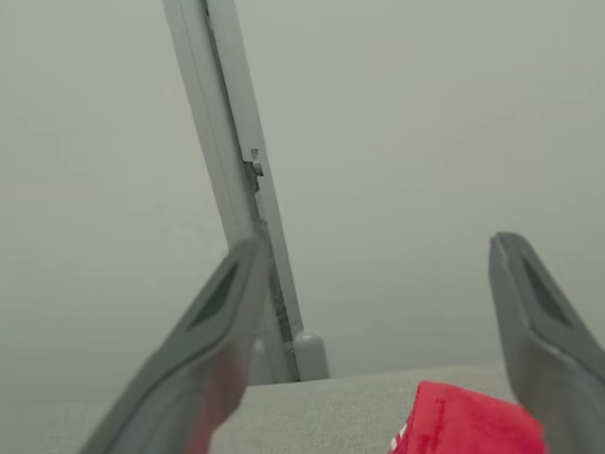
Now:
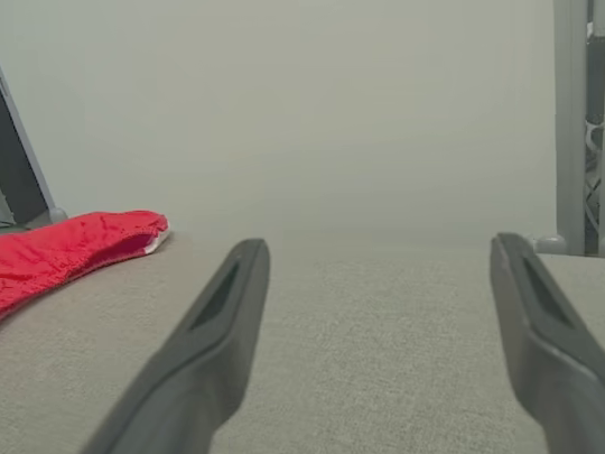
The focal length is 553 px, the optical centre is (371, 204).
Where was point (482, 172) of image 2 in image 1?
[172, 292]
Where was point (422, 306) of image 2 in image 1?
out of view
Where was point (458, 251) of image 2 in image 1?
[97, 411]
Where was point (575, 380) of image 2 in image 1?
on the gripper
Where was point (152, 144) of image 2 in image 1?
out of view
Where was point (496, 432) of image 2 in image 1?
out of view
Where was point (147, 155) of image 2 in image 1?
out of view
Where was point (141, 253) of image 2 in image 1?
out of view
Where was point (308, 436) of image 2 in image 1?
out of view
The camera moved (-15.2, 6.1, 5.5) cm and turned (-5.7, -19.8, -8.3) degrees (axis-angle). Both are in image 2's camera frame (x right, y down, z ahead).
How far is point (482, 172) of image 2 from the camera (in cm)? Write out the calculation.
Match in image 1: (172, 292)
Lens distortion: small
Corrected for the turn = (172, 292) rotated by (5.7, 19.8, 8.3) degrees = (366, 218)
Shift in x = 366 - 482 = -116 px
Pixels from centre = 366 - 371 = -5 px
Depth = (focal length * move right - pixels from centre * move ahead) / shift = (553 * (-15.2) - (-5) * 5.5) / (-116) = (-8405.6 - (-27.5)) / (-116) = -8378.1 / (-116) = 72.2 cm
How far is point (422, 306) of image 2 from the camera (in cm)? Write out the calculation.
Match in image 1: out of view, so can't triangulate
Estimated depth ~ 37.8 cm
